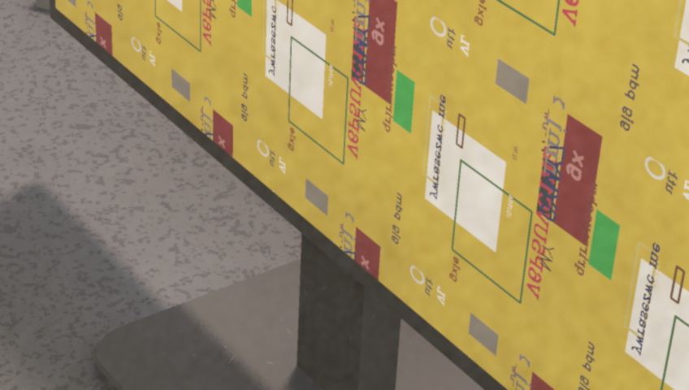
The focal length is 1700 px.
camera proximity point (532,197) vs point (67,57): Point (532,197).
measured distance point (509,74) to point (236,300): 338mm.
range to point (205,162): 1107mm.
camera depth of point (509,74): 675mm.
